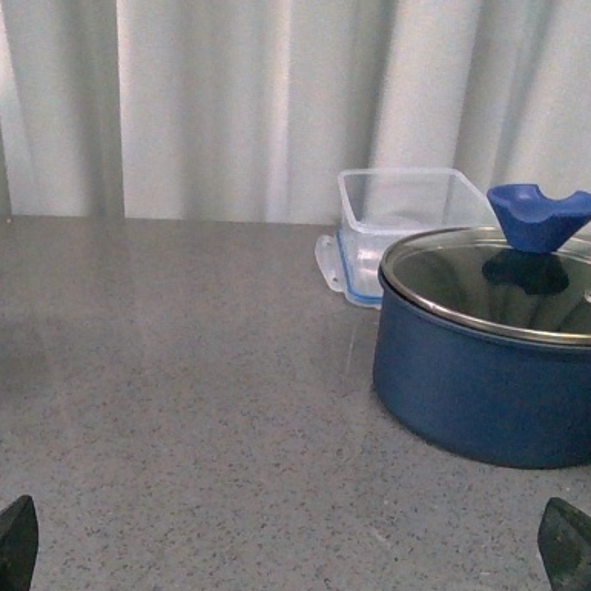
The approach depth from the fingertips to the dark blue pot at (511, 359) is about 20 centimeters.
To reach the dark blue pot at (511, 359), the hand has to go right.
